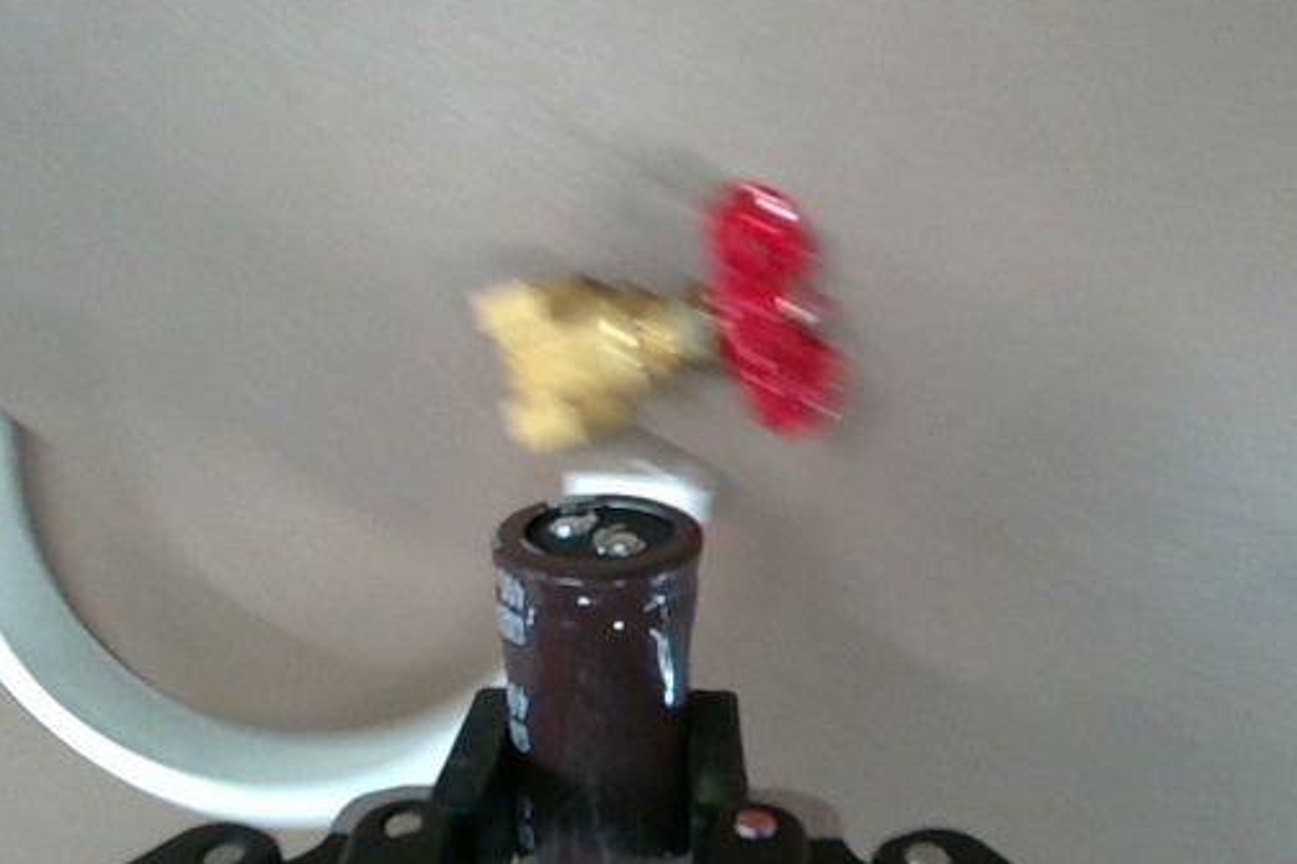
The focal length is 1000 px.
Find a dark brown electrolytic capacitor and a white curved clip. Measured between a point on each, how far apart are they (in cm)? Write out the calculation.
Dark brown electrolytic capacitor: pixel (596, 573), depth ≈ 13.0 cm
White curved clip: pixel (212, 767), depth ≈ 24.3 cm
Gap in the image plane ≈ 12.2 cm
Depth gap = 24.3 - 13.0 = 11.3 cm
Distance = sqrt(gap in the image plane^2 + depth gap^2) = sqrt(12.2^2 + 11.3^2) = 16.6 cm
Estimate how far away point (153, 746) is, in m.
0.24
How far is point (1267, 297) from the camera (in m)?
0.22
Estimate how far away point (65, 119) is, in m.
0.23
